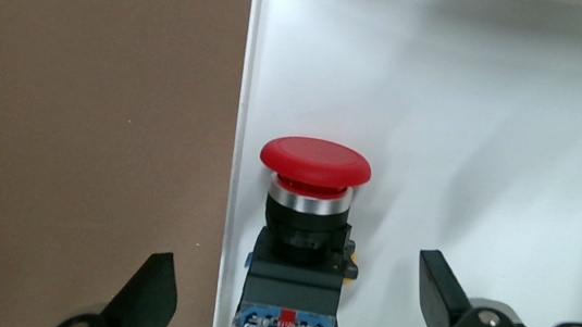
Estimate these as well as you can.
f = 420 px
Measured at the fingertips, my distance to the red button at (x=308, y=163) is 50 millimetres.
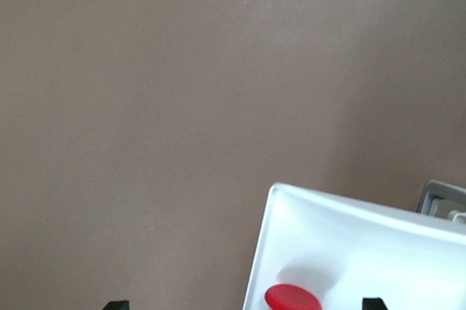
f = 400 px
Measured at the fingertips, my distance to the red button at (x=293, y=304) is 93 millimetres.
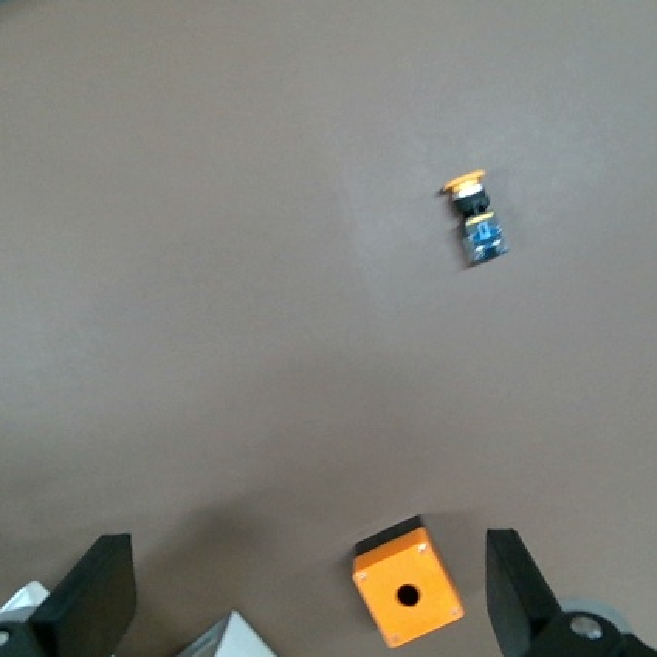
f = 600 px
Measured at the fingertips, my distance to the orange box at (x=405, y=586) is 418 millimetres.
